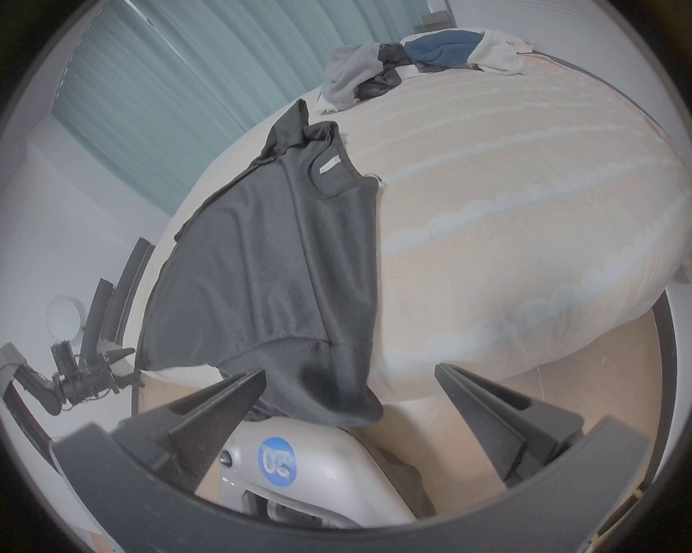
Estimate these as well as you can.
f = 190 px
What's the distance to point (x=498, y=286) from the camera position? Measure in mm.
88 mm
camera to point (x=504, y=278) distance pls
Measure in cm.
8.8 cm
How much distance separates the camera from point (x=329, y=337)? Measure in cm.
11.1 cm
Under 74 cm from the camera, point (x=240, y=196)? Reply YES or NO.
YES
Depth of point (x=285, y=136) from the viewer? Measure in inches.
11.0 in
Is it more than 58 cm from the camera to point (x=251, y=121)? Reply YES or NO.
YES
